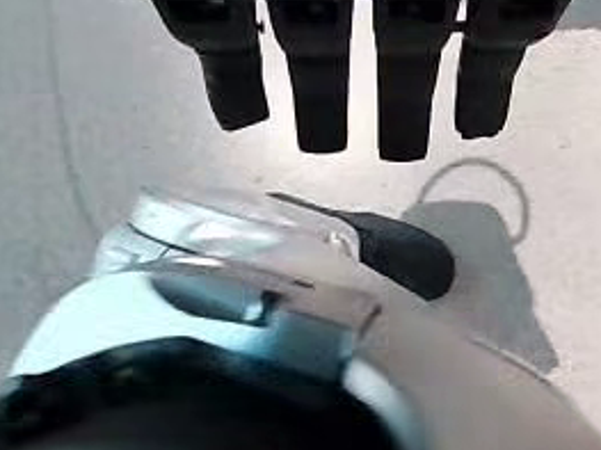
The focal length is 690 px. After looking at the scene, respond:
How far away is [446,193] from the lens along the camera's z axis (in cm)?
58.7

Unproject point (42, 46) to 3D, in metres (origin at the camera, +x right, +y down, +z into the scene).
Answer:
(-0.226, -0.159, 0.646)

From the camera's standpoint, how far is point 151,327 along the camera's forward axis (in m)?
0.149

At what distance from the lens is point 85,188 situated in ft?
2.100

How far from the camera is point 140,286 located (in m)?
0.159

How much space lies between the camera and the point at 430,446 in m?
0.106

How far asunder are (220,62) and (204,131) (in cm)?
48.9

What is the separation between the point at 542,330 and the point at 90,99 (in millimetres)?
446

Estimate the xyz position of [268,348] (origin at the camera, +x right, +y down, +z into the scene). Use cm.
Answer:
(-0.6, 2.3, 13.2)

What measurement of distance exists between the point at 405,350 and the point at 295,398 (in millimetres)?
22

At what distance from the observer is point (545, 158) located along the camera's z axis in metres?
0.577

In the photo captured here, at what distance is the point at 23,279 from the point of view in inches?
25.57

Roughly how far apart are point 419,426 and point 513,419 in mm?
18

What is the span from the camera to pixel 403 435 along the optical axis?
0.364ft

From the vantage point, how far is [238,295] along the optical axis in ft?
0.496

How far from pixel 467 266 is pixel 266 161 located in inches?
7.80

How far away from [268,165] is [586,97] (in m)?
0.282

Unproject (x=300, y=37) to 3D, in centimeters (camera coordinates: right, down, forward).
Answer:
(0.0, -3.4, 12.3)

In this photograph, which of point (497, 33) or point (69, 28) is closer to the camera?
point (497, 33)
